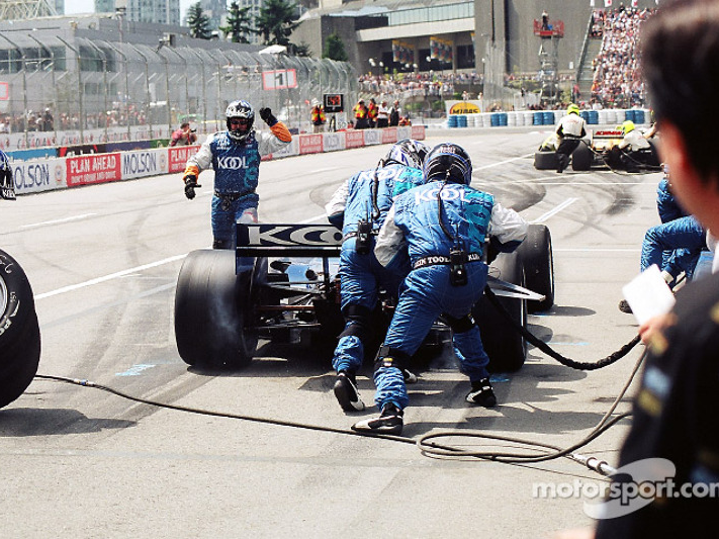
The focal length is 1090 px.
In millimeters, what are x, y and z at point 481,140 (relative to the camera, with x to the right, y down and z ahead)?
(5024, -5315, 44640)

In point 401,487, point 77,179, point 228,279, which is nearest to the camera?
point 401,487

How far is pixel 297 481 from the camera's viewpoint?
17.0 feet

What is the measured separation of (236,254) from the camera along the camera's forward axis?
300 inches

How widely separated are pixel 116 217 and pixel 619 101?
52.6 meters

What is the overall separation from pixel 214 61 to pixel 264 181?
46.5 feet

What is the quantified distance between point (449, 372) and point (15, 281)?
3000mm

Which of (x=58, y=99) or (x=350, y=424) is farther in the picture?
(x=58, y=99)

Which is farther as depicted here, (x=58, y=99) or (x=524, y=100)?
(x=524, y=100)

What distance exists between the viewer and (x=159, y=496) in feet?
16.3

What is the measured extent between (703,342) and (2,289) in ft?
17.8

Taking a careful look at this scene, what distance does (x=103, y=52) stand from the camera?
108ft

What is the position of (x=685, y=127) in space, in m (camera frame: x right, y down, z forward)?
(0.44, -0.19, 1.47)

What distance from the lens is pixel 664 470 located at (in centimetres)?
148

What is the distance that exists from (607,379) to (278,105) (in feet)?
124

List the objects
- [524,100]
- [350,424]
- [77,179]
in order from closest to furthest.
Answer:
[350,424] → [77,179] → [524,100]

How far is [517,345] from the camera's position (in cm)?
736

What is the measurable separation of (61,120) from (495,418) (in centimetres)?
2785

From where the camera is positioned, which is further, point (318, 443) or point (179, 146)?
point (179, 146)

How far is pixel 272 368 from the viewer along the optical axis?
7.85 m

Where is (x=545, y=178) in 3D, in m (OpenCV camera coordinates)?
(4.32, -2.11, 25.23)

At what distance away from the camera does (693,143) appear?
1.47 meters

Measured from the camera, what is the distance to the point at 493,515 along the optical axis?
4.67m
